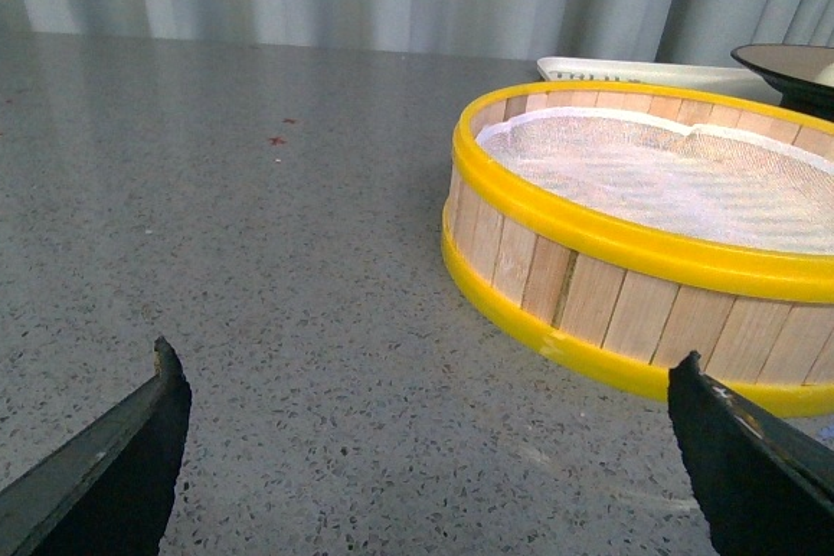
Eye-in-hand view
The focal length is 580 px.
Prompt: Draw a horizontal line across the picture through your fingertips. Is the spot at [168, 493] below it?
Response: Yes.

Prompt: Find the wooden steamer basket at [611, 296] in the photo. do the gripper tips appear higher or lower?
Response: The gripper tips are lower in the photo.

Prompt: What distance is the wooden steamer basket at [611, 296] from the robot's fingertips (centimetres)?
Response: Around 13.2 centimeters to the wooden steamer basket.

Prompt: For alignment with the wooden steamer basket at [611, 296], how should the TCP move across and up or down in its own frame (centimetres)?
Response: It's 7.8 centimeters to the right and 4.4 centimeters down.

